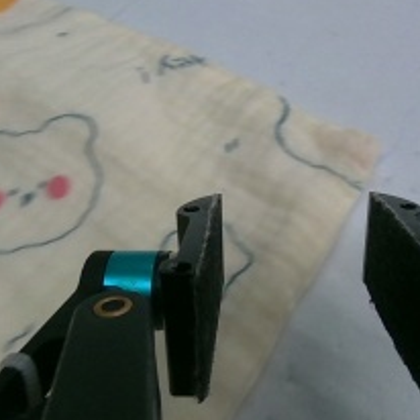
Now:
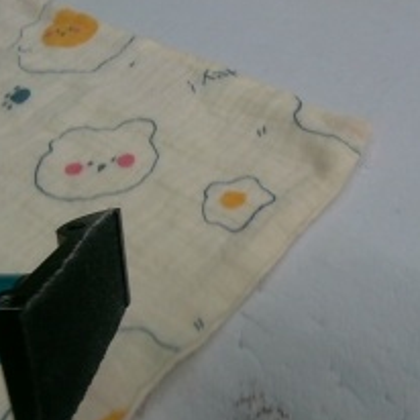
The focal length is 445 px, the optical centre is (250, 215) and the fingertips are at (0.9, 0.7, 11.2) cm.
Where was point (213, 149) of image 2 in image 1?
[171, 172]
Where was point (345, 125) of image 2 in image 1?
[342, 149]
